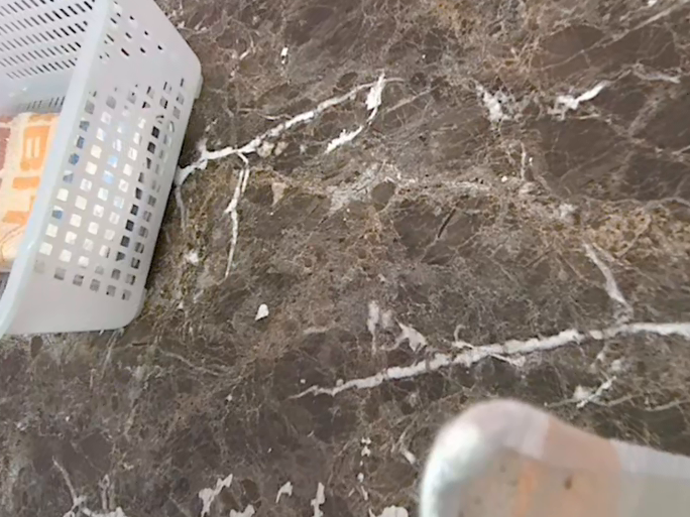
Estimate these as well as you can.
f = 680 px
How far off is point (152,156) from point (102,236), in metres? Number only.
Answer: 0.064
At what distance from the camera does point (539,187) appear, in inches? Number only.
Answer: 12.9
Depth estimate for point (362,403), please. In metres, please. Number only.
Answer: 0.361
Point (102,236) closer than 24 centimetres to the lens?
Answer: No
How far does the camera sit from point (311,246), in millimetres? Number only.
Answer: 415
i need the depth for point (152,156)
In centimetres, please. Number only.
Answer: 48.4
